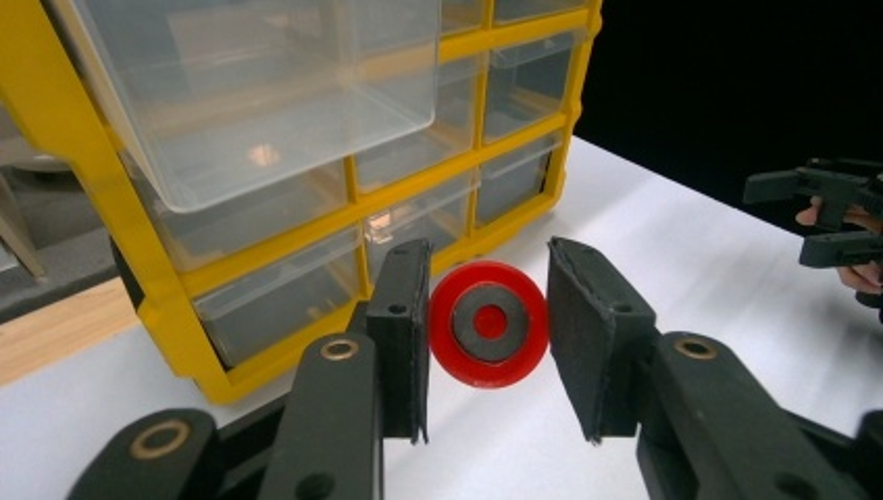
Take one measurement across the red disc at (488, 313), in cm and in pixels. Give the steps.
True size ~ 2.4 cm
Edge pixels: (488, 261), (488, 386)
Apparent size = 386 - 261 = 125 px
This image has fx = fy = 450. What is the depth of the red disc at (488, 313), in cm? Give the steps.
Depth = focal length * true size / apparent size = 450 * 2.4 / 125 = 8.6 cm
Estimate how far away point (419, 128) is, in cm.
19.9
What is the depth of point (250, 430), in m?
0.066
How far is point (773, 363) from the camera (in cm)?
37.3
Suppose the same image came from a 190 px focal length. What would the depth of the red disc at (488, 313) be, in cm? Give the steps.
Depth = focal length * true size / apparent size = 190 * 2.4 / 125 = 3.6 cm
